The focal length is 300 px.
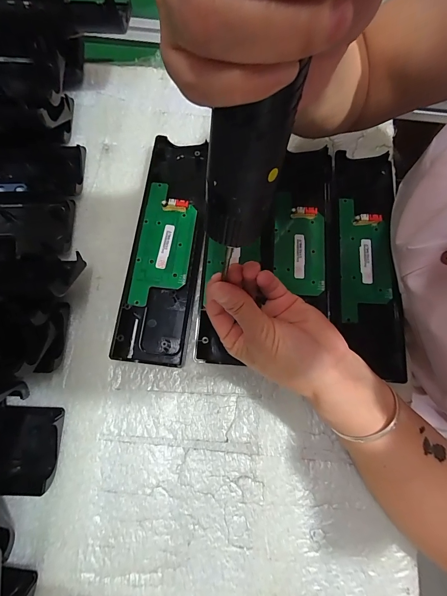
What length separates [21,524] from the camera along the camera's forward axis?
10.41 inches

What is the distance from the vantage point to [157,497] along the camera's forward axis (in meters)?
0.27

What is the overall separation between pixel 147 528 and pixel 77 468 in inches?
3.24

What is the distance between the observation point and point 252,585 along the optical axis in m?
0.26

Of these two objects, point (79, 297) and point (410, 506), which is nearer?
point (410, 506)

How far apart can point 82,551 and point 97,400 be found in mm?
122

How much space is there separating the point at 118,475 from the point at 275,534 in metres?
0.15

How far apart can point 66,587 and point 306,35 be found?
0.39 metres

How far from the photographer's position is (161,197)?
0.33 meters

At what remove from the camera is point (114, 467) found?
0.28 metres

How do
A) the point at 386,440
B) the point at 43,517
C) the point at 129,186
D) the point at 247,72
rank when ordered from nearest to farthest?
the point at 247,72
the point at 386,440
the point at 43,517
the point at 129,186

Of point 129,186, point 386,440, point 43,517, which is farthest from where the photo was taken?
point 129,186

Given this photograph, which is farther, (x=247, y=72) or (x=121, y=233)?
(x=121, y=233)

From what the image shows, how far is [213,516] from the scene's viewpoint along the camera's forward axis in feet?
0.88

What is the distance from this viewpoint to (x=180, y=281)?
0.31 meters

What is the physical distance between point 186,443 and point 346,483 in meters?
0.15

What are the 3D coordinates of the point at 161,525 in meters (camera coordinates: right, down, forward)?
(-0.054, 0.200, 0.266)

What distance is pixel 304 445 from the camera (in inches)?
11.22

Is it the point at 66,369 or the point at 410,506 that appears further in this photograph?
the point at 66,369

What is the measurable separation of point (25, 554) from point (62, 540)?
1.28 inches

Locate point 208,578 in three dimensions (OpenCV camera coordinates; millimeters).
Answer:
(-13, 239, 257)

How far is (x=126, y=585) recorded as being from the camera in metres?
0.26

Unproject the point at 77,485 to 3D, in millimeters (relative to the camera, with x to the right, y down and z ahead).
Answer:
(-132, 170, 273)
